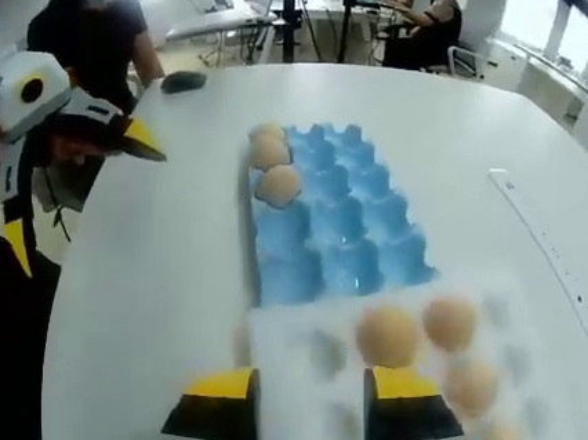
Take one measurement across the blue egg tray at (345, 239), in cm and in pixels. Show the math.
True span ≈ 14.7 cm
Opposite edges: (252, 220), (406, 202)
Span in the image = √((406 - 252)² + (220 - 202)²) = 155 px
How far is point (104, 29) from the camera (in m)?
0.45
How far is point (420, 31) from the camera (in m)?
1.61
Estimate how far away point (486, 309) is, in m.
0.20
